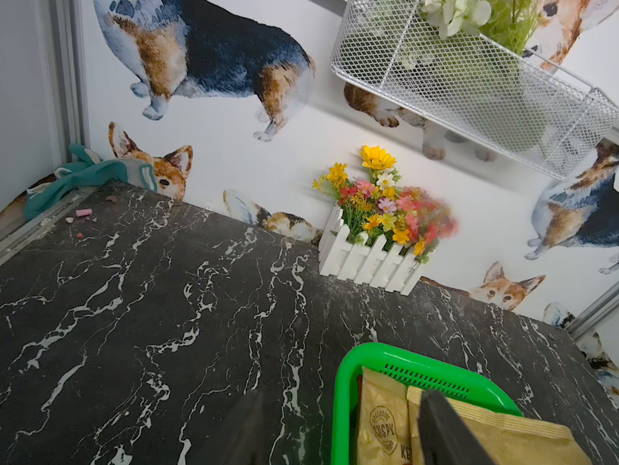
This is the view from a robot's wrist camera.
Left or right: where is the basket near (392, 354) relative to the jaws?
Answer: right
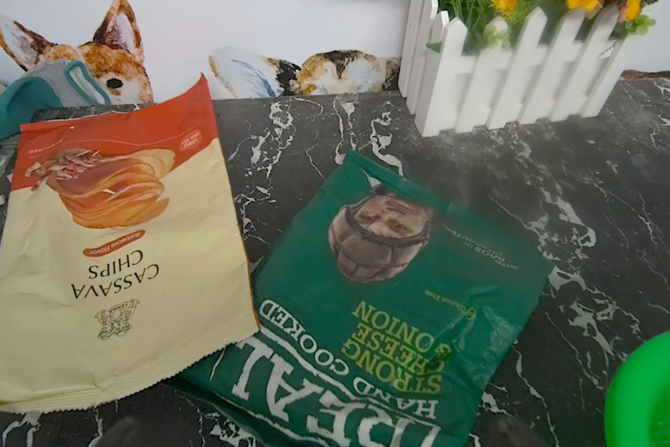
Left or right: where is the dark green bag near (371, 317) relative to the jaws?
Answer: right
